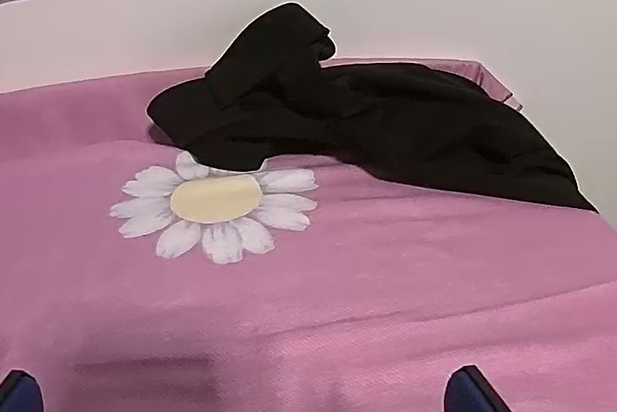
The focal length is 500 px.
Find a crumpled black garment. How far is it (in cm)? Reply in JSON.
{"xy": [353, 112], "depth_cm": 32.7}
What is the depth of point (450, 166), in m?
0.310
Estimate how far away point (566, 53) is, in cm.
45.1
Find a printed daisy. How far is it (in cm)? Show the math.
Position in the image: (218, 210)
Edges: (131, 198), (309, 223)
Apparent size = sqrt((309 - 131)^2 + (223 - 198)^2) = 180 px
Real size: about 11.3 cm
Distance = focal length * real size / apparent size = 500 * 11.3 / 180 = 31.4 cm
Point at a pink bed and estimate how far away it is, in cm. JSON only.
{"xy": [402, 296], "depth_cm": 23.4}
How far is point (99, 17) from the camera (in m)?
0.422
